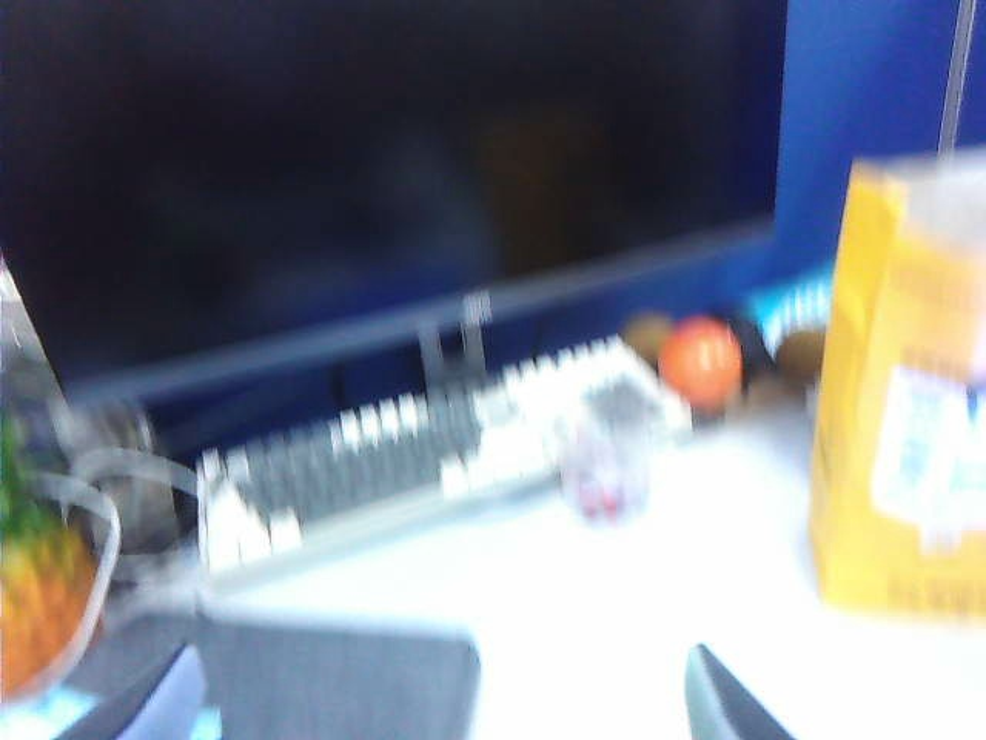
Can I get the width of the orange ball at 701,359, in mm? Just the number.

79

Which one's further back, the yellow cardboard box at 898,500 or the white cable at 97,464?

white cable

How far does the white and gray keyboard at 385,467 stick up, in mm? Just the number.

78

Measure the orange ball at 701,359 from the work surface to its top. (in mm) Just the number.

94

